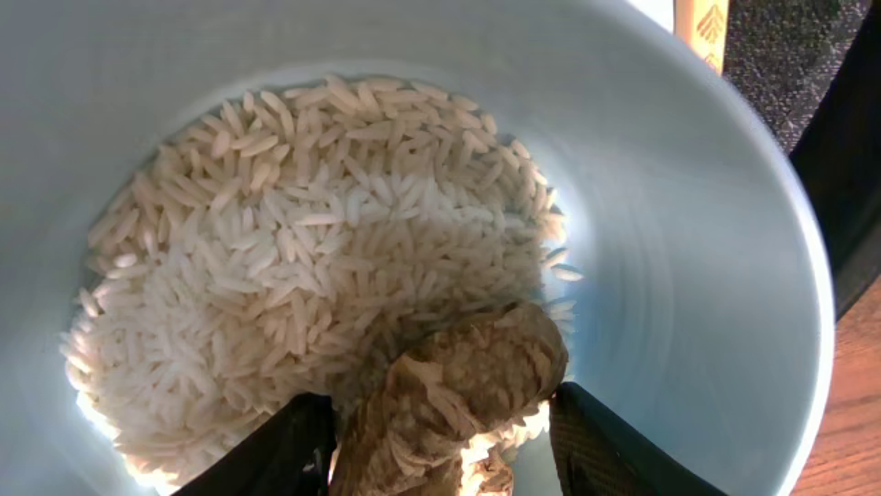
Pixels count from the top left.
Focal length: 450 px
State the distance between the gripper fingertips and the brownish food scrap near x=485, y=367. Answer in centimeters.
1.9

